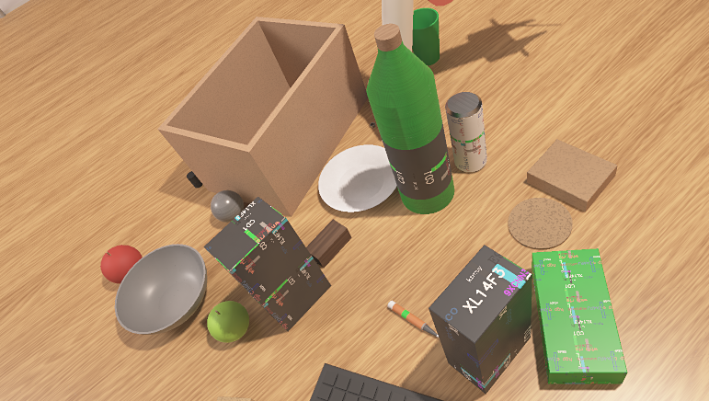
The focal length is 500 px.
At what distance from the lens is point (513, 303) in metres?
0.500

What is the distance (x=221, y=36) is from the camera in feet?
4.193

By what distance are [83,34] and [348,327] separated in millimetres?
1313

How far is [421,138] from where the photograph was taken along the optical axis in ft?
2.138

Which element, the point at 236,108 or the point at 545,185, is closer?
the point at 545,185

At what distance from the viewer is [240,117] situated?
37.89 inches

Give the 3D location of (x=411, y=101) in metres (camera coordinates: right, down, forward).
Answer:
(0.069, -0.120, 0.602)

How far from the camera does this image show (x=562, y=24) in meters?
0.962

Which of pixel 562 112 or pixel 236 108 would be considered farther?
pixel 236 108

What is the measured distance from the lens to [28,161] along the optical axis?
1.173 meters

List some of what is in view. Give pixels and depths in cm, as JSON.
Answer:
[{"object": "bowl", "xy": [161, 290], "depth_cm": 83.3}, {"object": "box", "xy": [269, 262], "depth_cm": 62.9}]

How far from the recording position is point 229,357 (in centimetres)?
73.1

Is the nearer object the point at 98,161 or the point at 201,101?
the point at 201,101

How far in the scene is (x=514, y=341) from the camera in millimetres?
580

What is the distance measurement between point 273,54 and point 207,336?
0.557 m

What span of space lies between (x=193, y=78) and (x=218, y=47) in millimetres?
116

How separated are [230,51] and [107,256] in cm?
41.5

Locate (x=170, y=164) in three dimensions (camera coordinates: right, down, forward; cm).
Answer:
(-37.8, -7.5, 102.9)
